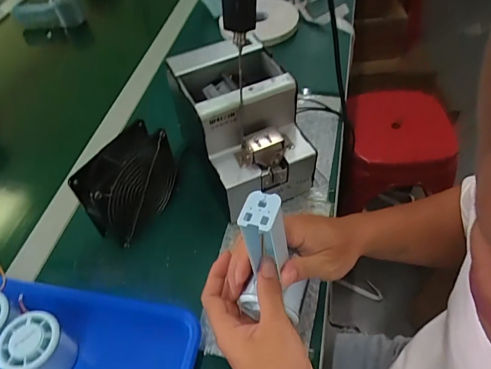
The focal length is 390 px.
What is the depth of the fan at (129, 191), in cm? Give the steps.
Edge pixels: (87, 215), (169, 143)
True span ≈ 13.4 cm
Span in the image = √((169 − 87)² + (215 − 143)²) = 109 px
Depth = focal length × true span ÷ span in the image = 390 × 13.4 ÷ 109 = 47.9 cm
